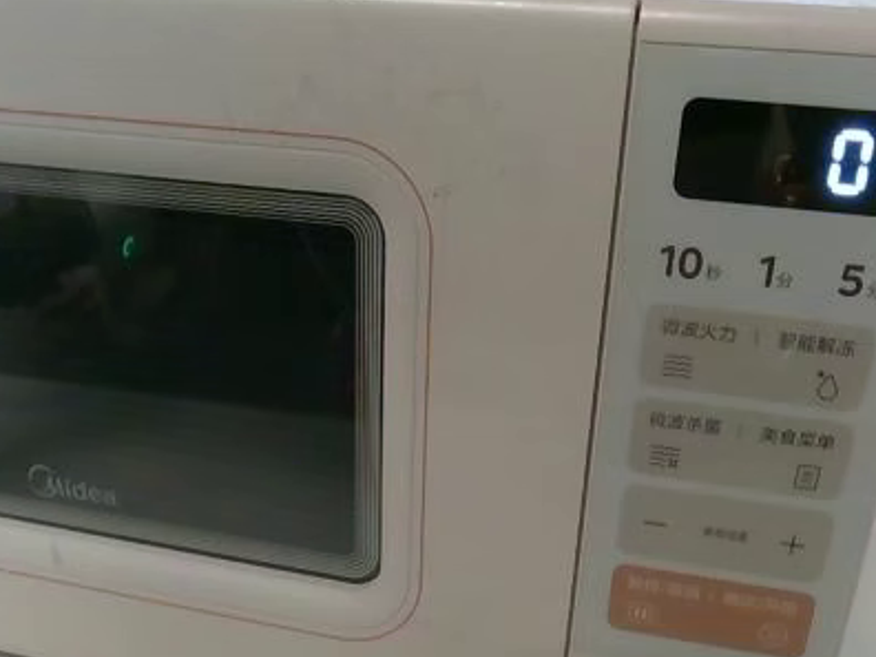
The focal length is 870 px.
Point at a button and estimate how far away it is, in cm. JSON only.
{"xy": [697, 350], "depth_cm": 23.2}
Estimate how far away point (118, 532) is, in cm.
30.7
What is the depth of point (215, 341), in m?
0.270
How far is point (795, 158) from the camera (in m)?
0.210
